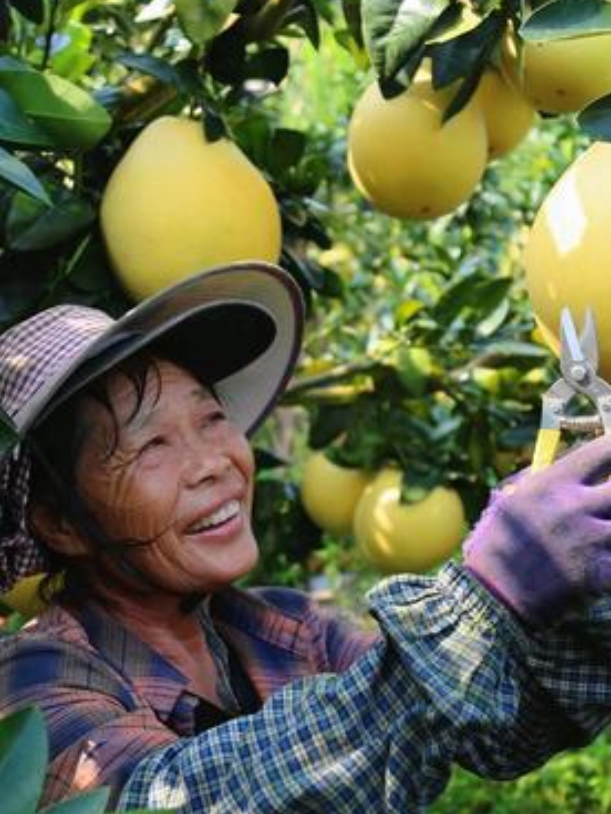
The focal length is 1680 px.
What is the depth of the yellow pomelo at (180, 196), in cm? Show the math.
Edge pixels: (160, 117), (160, 291)
True size: about 21.1 cm
Size in pixels = 291 - 117 = 174 px
Distance = focal length * true size / size in pixels = 1680 * 21.1 / 174 = 203.7 cm
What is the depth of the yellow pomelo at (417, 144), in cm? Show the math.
Edge pixels: (346, 152), (489, 152)
True size: about 17.4 cm
Size in pixels = 489 - 346 = 143 px
Distance = focal length * true size / size in pixels = 1680 * 17.4 / 143 = 204.4 cm
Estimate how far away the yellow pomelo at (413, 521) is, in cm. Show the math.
Edge pixels: (353, 522), (466, 523)
True size: about 20.0 cm
Size in pixels = sqrt((466 - 353)^2 + (523 - 522)^2) = 113 px
Distance = focal length * true size / size in pixels = 1680 * 20.0 / 113 = 297.3 cm
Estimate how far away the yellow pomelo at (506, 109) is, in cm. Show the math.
Edge pixels: (491, 69), (511, 152)
True size: about 10.6 cm
Size in pixels = sqrt((511 - 491)^2 + (152 - 69)^2) = 85 px
Distance = focal length * true size / size in pixels = 1680 * 10.6 / 85 = 209.5 cm
